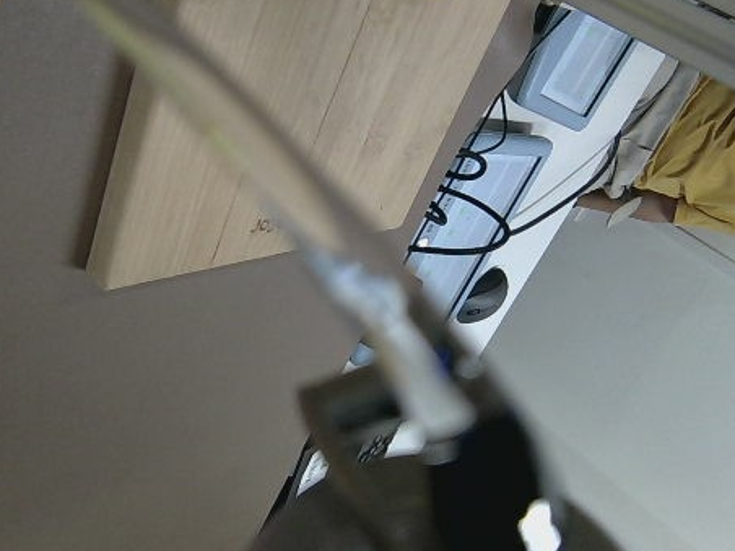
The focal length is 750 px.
Please tell me the depth of the surface at (477, 233) as seen from the camera. Answer in mm.
About 904 mm.
The surface at (287, 267) and the surface at (477, 233): distance? Answer in mm.
About 467 mm.
Answer this for the image: the surface at (140, 125) closer to the camera than the surface at (231, 490)? Answer yes or no.
Yes.
Of the surface at (287, 267) and the surface at (280, 525), is the latter farther from the camera? Answer yes or no.
No.
Estimate the distance between the camera and the surface at (586, 7). Answer in mm.
About 468 mm.
Estimate depth: the surface at (0, 210). Answer in mm.
About 289 mm.
